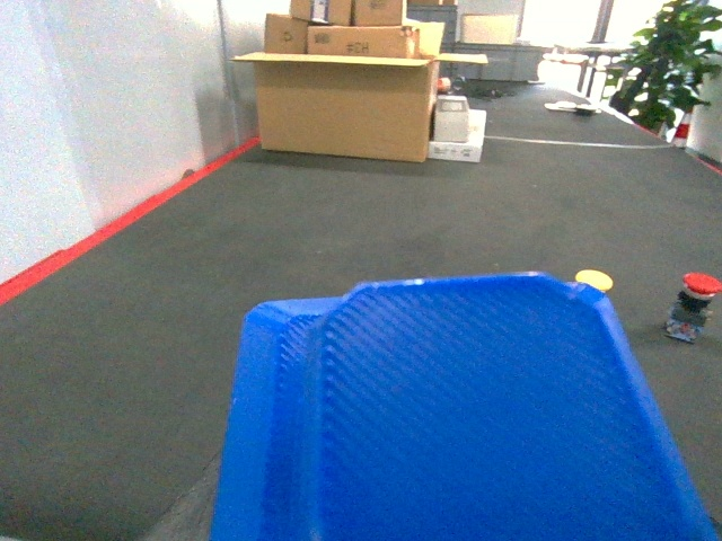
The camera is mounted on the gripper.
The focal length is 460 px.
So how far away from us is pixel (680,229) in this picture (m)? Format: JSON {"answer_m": 0.865}
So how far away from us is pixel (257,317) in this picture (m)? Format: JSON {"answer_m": 0.098}
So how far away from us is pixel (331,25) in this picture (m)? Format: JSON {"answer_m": 1.150}
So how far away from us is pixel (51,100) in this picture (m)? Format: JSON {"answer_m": 0.701}
